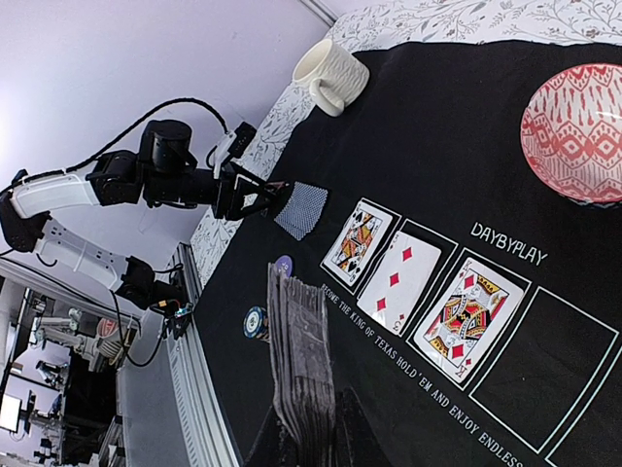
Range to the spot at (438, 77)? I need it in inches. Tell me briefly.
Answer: Close to 14.2 in.
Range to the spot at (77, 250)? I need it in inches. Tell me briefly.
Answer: Close to 20.3 in.
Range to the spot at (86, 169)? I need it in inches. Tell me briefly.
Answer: Close to 16.3 in.
